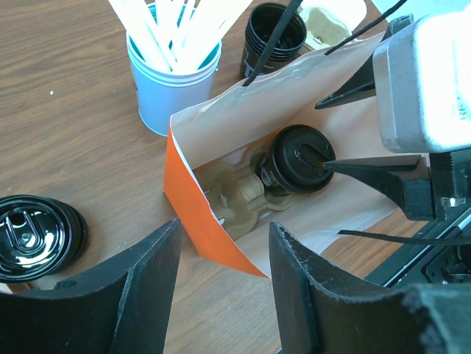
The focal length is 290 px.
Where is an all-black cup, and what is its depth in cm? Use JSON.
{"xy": [290, 169], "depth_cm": 33.6}
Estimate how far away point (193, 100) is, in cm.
37.4
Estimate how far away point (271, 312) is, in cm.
41.1
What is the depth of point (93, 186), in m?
0.406
